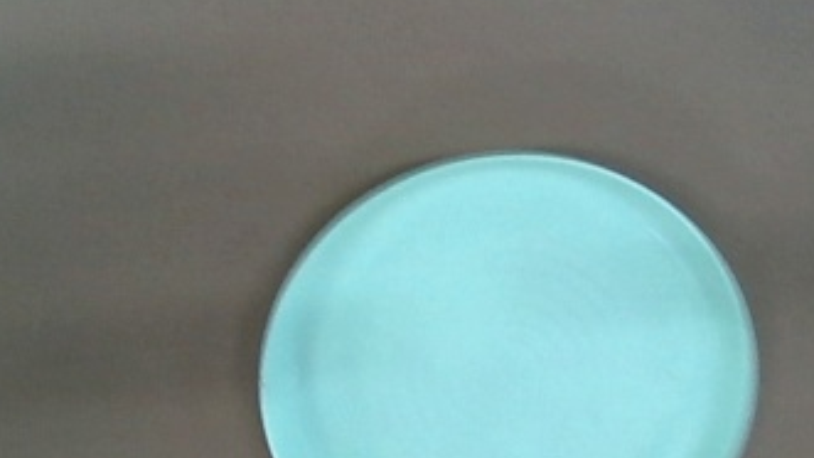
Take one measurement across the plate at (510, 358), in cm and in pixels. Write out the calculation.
True span: about 19.0 cm
Opposite edges: (261, 379), (756, 379)
Span in pixels = 756 - 261 = 495 px
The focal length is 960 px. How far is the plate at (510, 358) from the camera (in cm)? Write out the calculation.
Distance = focal length * true span / span in pixels = 960 * 19.0 / 495 = 36.8 cm
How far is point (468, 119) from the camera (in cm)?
34.0
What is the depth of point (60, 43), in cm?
32.7
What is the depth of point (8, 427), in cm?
37.1
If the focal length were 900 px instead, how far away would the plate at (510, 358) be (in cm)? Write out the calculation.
Distance = focal length * true span / span in pixels = 900 * 19.0 / 495 = 34.5 cm
